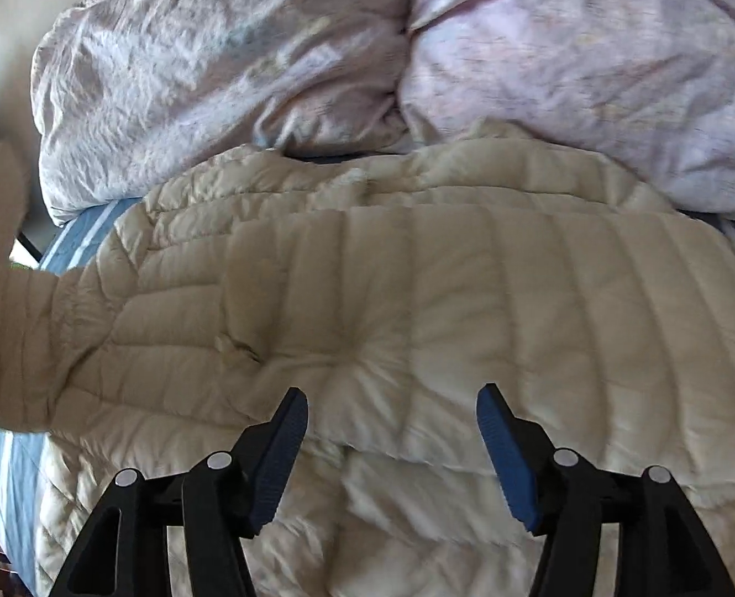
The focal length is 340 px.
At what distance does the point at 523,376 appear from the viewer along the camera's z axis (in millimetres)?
146

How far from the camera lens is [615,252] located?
173 mm

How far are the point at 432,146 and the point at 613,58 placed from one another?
0.175 meters

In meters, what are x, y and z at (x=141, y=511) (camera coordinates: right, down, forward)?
(-0.053, 0.048, 0.053)

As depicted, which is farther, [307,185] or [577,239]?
[307,185]

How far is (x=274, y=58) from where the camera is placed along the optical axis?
0.828ft

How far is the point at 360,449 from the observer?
5.45 inches

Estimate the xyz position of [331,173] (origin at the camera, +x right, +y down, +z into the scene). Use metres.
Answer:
(-0.030, -0.099, 0.257)

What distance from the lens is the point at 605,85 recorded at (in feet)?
0.580

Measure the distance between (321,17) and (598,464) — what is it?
36.8cm

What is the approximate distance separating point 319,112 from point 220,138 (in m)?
0.105

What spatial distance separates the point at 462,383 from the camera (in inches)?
5.91

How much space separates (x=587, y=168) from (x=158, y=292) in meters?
0.339

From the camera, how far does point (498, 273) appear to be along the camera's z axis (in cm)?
18.2

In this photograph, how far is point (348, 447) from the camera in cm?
13.9

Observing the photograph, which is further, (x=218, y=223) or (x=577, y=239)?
(x=218, y=223)

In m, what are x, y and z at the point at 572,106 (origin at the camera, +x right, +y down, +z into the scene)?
(0.162, -0.157, 0.204)

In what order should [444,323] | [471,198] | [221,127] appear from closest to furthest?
[444,323] < [471,198] < [221,127]

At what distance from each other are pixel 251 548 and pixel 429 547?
7.6 centimetres

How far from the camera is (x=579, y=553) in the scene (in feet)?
0.130

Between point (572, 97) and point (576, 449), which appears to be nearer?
point (576, 449)

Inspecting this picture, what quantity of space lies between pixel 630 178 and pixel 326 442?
11.74 inches

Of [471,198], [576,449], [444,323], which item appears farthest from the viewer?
[471,198]
